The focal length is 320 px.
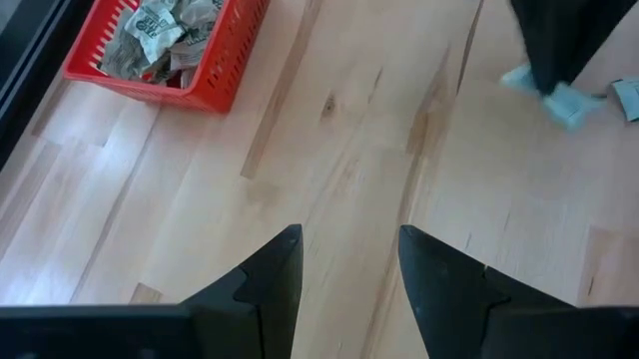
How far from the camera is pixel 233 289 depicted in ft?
0.208

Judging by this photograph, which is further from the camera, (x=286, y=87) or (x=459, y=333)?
(x=286, y=87)

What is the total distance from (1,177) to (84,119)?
3.60 inches

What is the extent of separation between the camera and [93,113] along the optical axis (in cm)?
28.5

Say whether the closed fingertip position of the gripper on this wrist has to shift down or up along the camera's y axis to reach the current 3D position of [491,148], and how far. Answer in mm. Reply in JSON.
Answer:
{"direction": "up", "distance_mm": 41}

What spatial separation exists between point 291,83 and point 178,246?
5.78 inches

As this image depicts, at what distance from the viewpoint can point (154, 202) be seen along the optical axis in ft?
0.806

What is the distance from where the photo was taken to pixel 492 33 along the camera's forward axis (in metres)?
0.224

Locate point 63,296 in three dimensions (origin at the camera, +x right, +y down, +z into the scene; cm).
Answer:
(-19.5, 8.6, 24.1)

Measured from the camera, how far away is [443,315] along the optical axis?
0.075 m

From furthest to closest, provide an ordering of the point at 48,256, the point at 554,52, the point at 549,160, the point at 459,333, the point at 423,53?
the point at 48,256 > the point at 423,53 > the point at 549,160 > the point at 554,52 > the point at 459,333

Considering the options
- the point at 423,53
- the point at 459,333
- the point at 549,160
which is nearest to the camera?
the point at 459,333

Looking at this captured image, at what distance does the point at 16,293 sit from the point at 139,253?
11.1 centimetres

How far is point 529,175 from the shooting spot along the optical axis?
0.194 metres

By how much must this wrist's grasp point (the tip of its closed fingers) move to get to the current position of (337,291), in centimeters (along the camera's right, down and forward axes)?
(0.0, 4.8, 9.0)

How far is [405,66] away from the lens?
9.10 inches

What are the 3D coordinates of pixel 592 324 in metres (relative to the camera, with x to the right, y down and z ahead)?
(0.032, 0.017, 0.038)

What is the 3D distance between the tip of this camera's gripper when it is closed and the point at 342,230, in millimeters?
100

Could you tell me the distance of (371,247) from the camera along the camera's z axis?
20.2 cm

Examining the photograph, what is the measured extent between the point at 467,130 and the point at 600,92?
8.1 centimetres

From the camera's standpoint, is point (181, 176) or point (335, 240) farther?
point (181, 176)

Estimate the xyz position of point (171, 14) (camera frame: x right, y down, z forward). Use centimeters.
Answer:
(-11.1, -12.4, 23.6)

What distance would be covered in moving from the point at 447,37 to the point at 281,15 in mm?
135

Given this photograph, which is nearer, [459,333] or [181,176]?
[459,333]

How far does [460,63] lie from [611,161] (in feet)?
0.352

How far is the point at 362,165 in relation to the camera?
8.59 inches

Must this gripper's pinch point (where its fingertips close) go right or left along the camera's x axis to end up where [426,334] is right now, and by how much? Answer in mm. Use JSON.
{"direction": "right", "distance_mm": 17}
